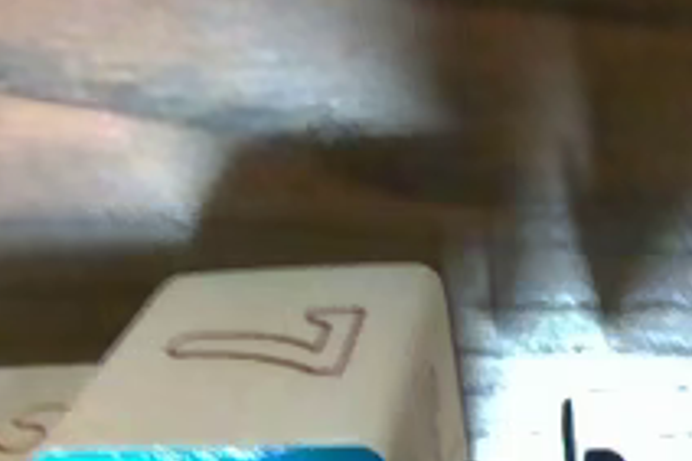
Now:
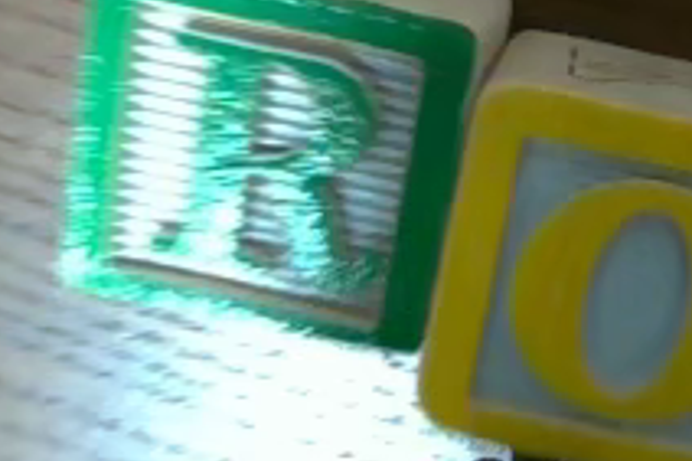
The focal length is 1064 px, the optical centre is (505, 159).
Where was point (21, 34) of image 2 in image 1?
out of view
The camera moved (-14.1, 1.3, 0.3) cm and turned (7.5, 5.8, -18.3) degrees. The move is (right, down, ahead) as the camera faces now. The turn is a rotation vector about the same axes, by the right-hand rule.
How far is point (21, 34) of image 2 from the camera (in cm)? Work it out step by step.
Match in image 1: out of view, so can't triangulate
Depth: about 11.1 cm
